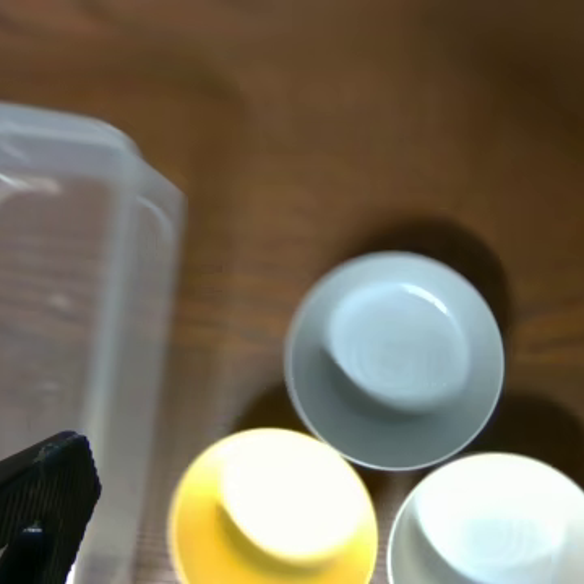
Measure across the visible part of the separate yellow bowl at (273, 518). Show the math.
True span: about 11.8 cm
Edge pixels: (172, 506), (372, 506)
Span in the image = 372 - 172 = 200 px
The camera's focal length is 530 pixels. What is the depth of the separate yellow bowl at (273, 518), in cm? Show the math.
Distance = focal length * true span / span in the image = 530 * 11.8 / 200 = 31.3 cm
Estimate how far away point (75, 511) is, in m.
0.09
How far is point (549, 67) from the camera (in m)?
0.34
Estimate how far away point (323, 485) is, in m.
0.34
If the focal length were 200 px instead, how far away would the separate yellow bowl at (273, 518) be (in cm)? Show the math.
Distance = focal length * true span / span in the image = 200 * 11.8 / 200 = 11.8 cm
